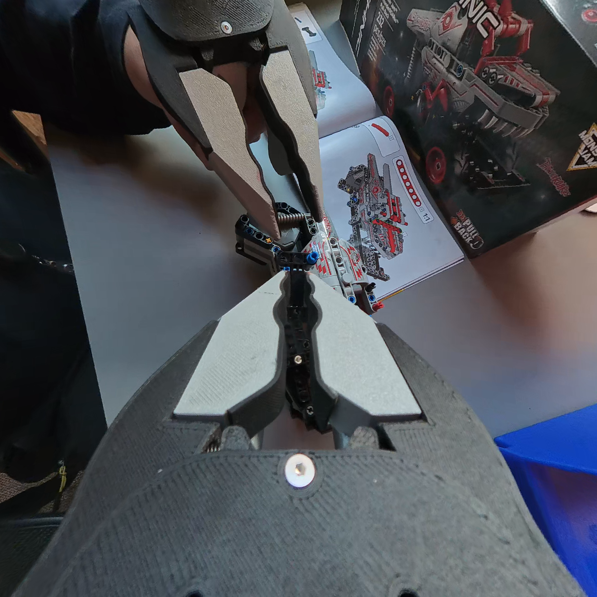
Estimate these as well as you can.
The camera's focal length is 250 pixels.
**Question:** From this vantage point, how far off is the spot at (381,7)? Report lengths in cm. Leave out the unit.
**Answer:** 24.4

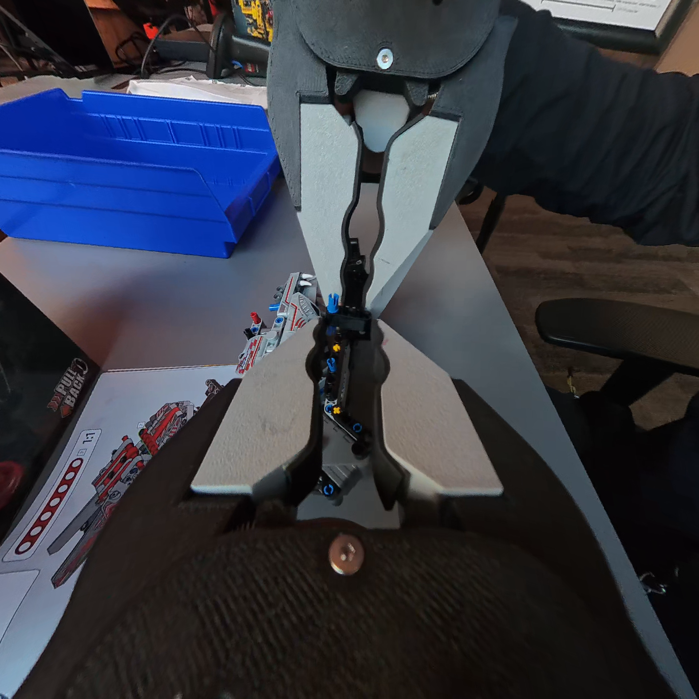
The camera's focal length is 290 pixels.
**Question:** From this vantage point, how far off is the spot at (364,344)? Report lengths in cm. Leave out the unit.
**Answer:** 27.3

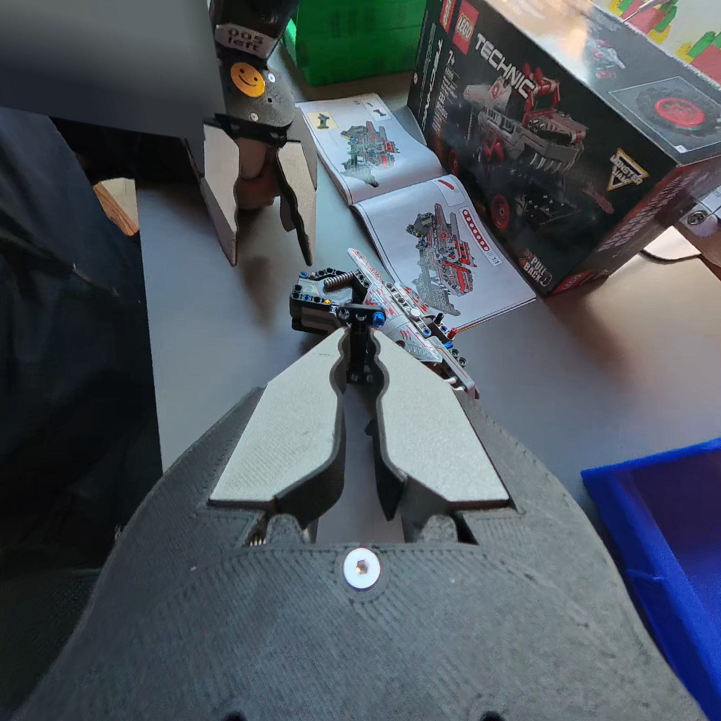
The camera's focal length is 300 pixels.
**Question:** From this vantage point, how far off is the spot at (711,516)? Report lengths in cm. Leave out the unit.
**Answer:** 23.5

